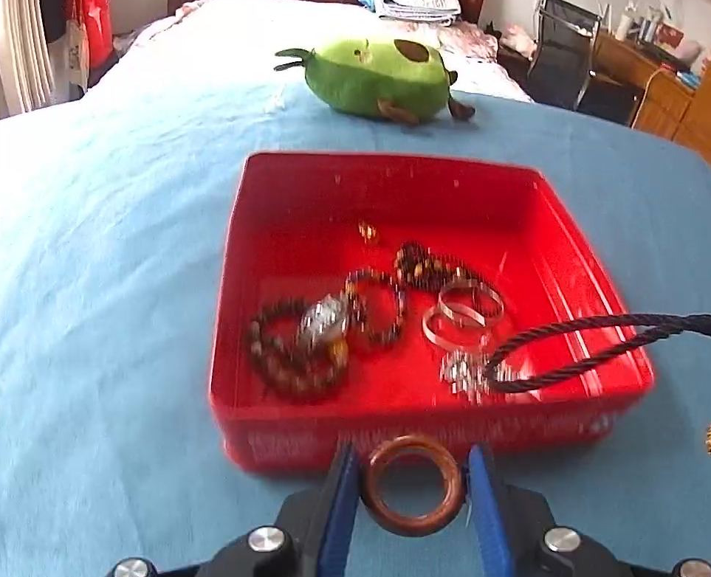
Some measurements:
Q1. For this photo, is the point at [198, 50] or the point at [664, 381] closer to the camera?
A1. The point at [664, 381] is closer to the camera.

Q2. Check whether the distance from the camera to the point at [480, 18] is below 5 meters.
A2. yes

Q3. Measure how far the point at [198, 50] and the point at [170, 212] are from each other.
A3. Looks like 1.611 meters.

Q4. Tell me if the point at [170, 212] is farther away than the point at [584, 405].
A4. yes

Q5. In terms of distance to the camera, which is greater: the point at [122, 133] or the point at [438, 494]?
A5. The point at [122, 133] is the farther one.

